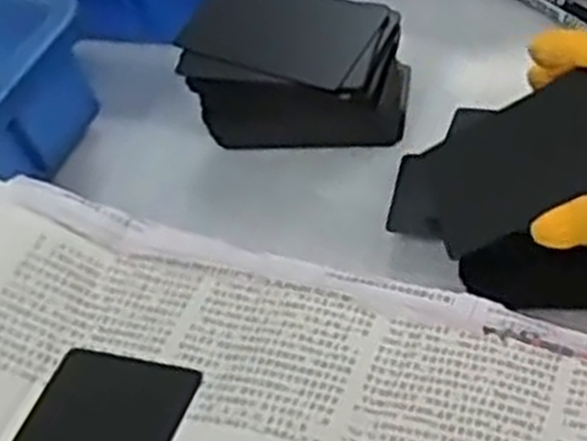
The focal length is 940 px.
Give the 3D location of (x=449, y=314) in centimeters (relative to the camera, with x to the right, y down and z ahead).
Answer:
(5.8, 3.5, 35.2)

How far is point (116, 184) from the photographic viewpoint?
467mm

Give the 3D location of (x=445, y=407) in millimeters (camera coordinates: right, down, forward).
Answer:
(52, 64, 324)

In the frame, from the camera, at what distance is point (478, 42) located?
490mm

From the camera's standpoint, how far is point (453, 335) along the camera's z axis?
1.118 ft

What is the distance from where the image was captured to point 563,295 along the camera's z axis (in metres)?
0.382

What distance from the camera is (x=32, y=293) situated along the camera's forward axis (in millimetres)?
382

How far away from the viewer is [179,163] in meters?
0.472

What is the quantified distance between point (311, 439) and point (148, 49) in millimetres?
275

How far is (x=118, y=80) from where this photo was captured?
1.709 ft

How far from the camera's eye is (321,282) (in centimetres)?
37.5

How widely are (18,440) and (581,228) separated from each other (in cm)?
21.0

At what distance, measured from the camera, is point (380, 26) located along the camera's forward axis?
0.431m

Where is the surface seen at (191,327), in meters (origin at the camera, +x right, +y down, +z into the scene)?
(-0.035, 0.039, 0.368)

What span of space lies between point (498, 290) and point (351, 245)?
0.233 ft
